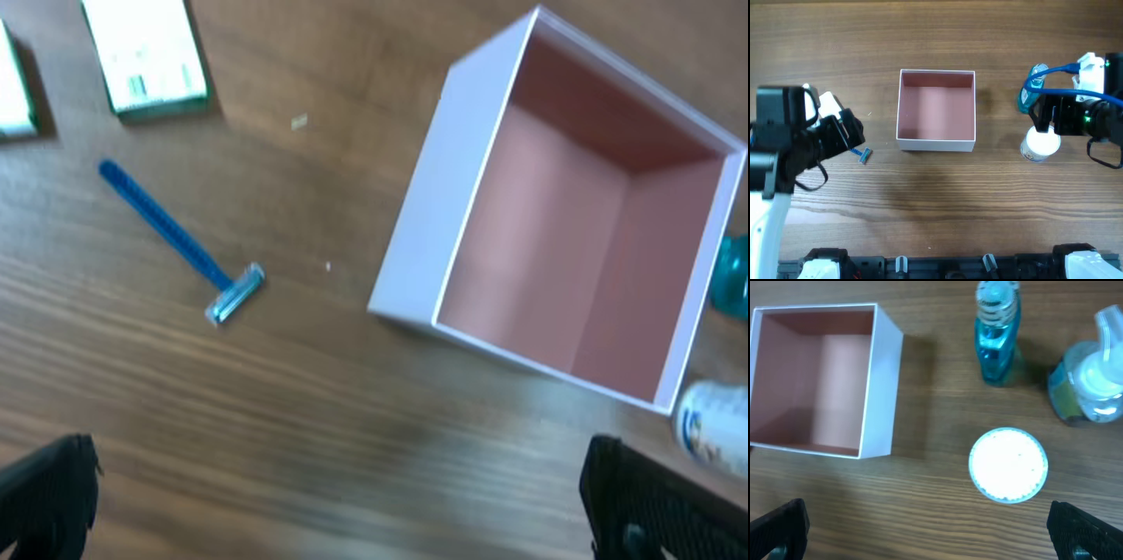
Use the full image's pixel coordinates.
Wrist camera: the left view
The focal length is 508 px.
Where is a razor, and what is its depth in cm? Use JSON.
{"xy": [177, 247], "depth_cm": 30.8}
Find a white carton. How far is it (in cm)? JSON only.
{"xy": [146, 57], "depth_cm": 28.0}
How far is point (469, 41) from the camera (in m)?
0.376
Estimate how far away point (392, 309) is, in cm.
31.5
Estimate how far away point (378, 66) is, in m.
0.353
